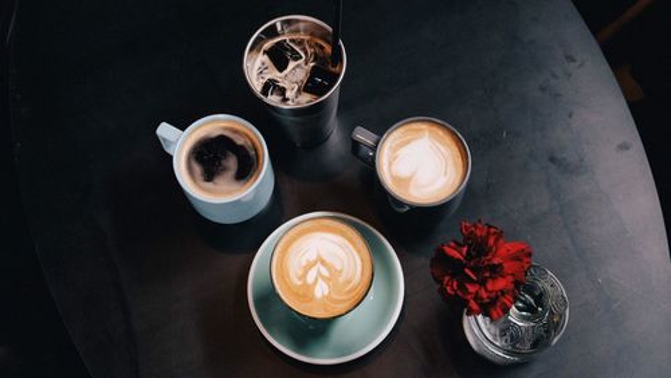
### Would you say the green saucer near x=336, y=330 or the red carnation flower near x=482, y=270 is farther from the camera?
The green saucer is the more distant one.

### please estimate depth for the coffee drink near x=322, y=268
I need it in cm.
About 71.0 cm.

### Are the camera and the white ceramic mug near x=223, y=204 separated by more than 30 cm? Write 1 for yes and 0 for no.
1

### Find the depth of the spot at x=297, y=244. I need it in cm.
Roughly 71.4 cm from the viewpoint.

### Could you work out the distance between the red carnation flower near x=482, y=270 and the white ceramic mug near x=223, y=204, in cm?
Somewhere around 23.0 cm.

